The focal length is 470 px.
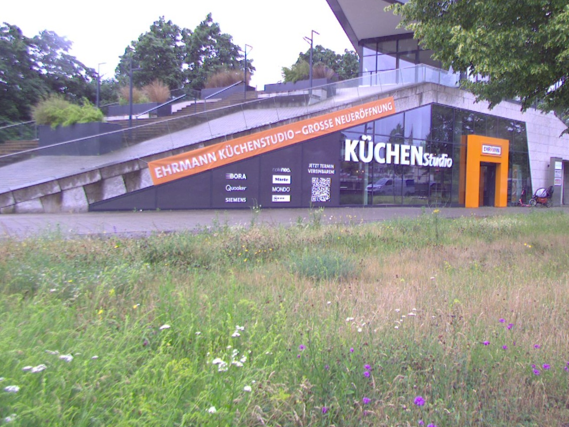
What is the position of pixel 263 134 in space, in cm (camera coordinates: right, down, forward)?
(-80, -303, 1883)

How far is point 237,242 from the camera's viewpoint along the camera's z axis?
820cm

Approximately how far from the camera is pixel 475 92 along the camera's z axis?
998 cm

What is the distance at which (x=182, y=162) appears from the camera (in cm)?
1726

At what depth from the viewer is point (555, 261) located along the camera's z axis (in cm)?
754

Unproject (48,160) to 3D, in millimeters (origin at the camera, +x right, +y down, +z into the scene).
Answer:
(-7282, -1606, 15579)

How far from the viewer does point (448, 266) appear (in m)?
6.94

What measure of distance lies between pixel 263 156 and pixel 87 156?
649 cm

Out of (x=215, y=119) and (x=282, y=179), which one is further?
(x=215, y=119)

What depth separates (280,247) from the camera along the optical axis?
7.92 meters

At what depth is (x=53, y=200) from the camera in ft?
50.3

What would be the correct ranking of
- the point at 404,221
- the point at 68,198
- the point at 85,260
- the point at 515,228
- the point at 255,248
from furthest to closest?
the point at 68,198
the point at 404,221
the point at 515,228
the point at 255,248
the point at 85,260

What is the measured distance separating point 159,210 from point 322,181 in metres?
7.00

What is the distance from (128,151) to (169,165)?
1.98 meters

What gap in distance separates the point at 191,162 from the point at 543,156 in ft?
83.0

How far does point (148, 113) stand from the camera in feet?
81.6

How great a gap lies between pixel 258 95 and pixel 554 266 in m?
20.7

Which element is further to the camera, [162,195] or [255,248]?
[162,195]

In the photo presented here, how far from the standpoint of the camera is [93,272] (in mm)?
4833

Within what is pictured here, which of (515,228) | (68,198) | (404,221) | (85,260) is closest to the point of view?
(85,260)

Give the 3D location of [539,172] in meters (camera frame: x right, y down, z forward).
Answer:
(17.60, -2.70, 30.83)

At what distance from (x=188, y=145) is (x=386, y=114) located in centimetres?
978

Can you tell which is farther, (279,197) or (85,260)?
(279,197)
